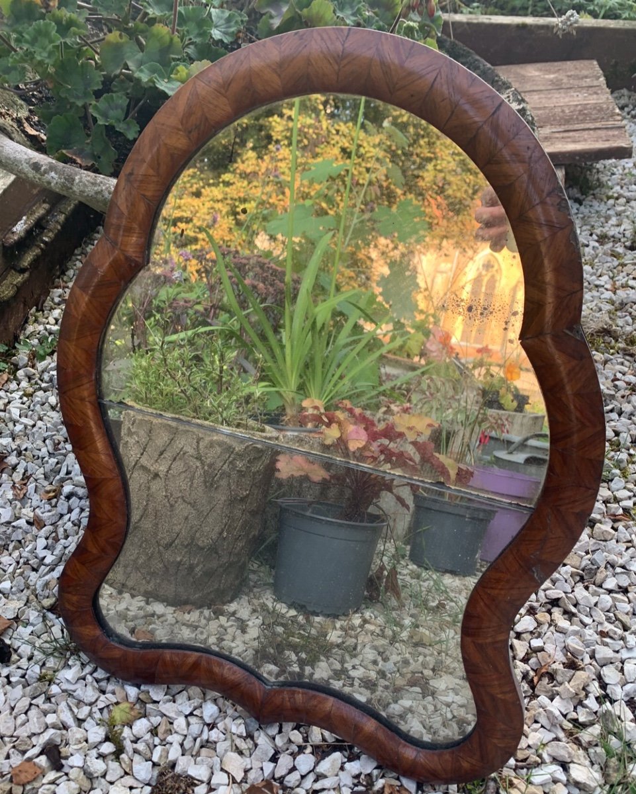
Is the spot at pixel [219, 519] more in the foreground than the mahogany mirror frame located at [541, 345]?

No

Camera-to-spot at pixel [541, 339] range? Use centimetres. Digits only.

82.6

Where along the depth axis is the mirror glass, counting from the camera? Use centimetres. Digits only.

90.6

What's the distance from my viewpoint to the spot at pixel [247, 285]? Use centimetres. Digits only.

91.5

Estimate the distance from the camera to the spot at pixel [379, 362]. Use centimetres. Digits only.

88.6

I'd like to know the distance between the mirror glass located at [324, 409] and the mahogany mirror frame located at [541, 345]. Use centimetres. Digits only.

19.0

